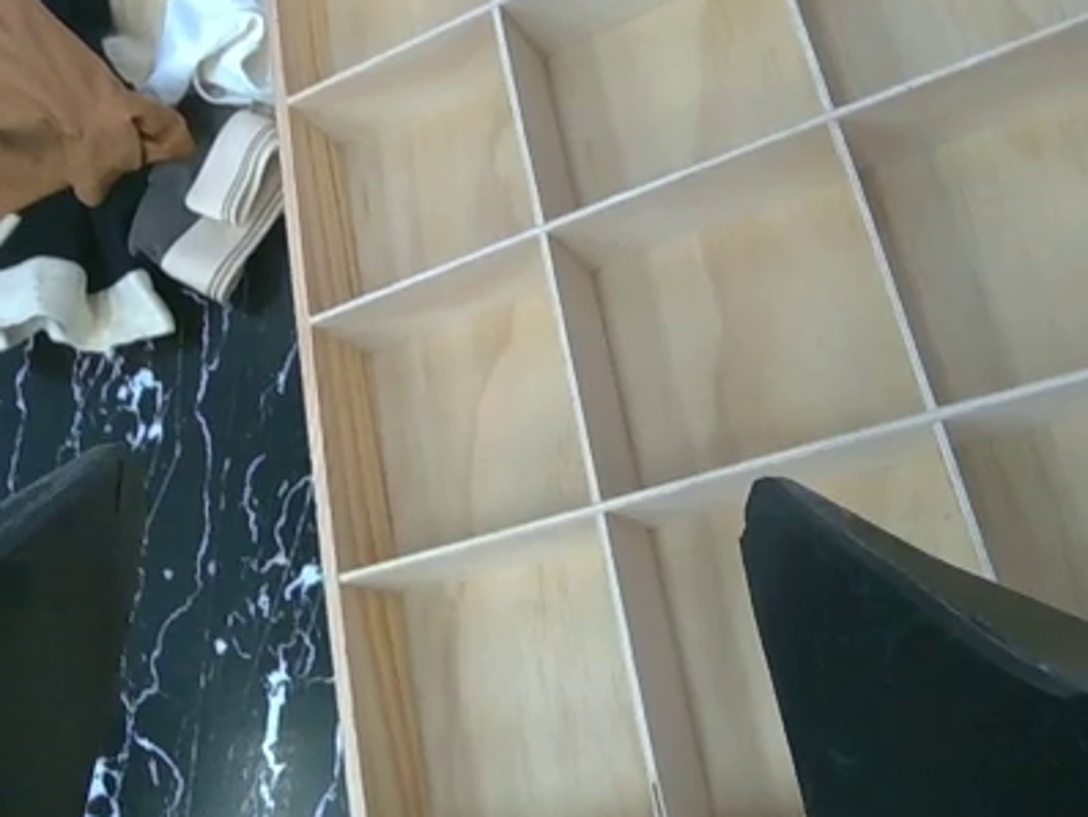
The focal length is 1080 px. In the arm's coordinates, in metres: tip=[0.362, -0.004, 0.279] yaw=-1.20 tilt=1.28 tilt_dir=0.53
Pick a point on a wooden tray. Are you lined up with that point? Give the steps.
Wooden tray: at (977, 196)
Going straight down, the gripper lands at: (801, 658)
Offset right in the image: about 0.081 m
Offset up in the image: about 0.153 m
Image right, in the arm's axes = (cos(yaw), sin(yaw)) = (cos(-1.20), sin(-1.20)) = (0.362, -0.932)
Image up, in the arm's axes = (-sin(yaw), cos(yaw)) = (0.932, 0.362)
Move = offset right * image right + offset up * image up = 0.081 * (0.362, -0.932) + 0.153 * (0.932, 0.362) = (0.172, -0.020) m
New position = tip + move = (0.362, -0.004) + (0.172, -0.020) = (0.534, -0.024) m
Distance to move = sqrt(0.172^2 + (-0.020)^2) = 0.173 m
Lined up (within 0.02 m)? 0.173 >= 0.02, so no
